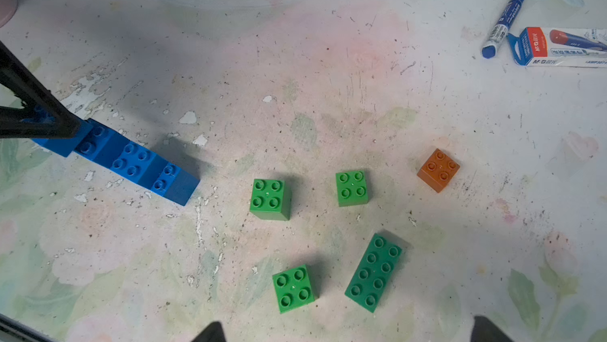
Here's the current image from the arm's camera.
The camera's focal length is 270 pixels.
Input: Measure how far the orange brick at x=438, y=169 is from the gripper's fingertips.
Output: about 23.1 centimeters
Input: what's the forward distance to the long dark green brick at x=373, y=271 from the fingertips along the gripper's pointing direction
Output: about 13.4 centimeters
Input: Camera view: the long dark green brick at x=373, y=271 left or right of the gripper?
Output: right
